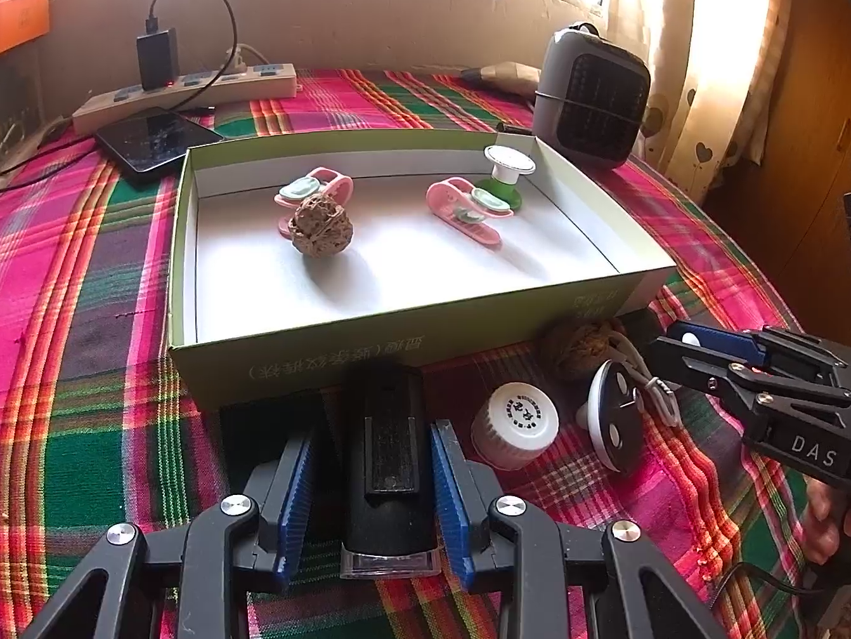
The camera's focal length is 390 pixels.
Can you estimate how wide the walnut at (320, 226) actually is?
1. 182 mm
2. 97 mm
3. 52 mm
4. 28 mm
4. 28 mm
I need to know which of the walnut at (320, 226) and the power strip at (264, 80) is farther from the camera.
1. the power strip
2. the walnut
1. the power strip
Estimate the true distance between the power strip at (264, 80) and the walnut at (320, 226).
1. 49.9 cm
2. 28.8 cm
2. 28.8 cm
